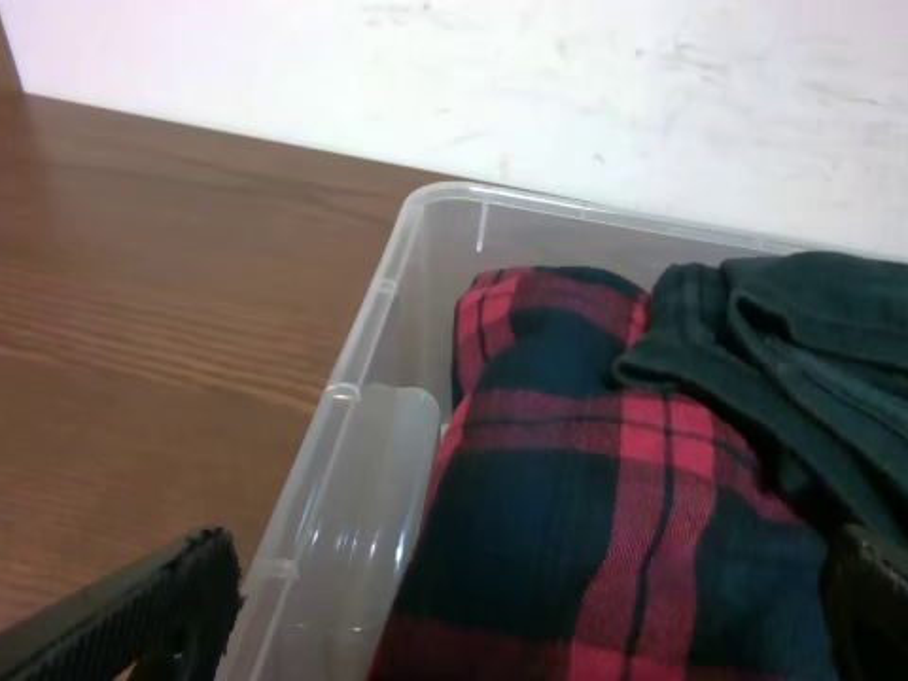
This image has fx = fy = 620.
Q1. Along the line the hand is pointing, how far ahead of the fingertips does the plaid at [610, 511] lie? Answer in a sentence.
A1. The fingertips would draw even with the plaid at [610, 511] after a forward move of 0.049 meters.

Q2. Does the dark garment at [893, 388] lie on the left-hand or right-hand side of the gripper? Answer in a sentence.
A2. Relative to my fingers, the dark garment at [893, 388] is on my right.

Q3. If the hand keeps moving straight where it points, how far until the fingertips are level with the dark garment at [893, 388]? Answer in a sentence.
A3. Along the tool axis, the dark garment at [893, 388] sits beyond the tool tip by 0.072 meters.

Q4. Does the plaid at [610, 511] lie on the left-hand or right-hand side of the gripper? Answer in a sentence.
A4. In the photo, the plaid at [610, 511] is found to the right of the gripper.

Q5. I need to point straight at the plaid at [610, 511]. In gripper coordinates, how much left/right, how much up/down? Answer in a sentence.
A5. The alignment correction needed for the plaid at [610, 511] in the gripper's frame is 0.024 meters to the right and 0.034 meters down.

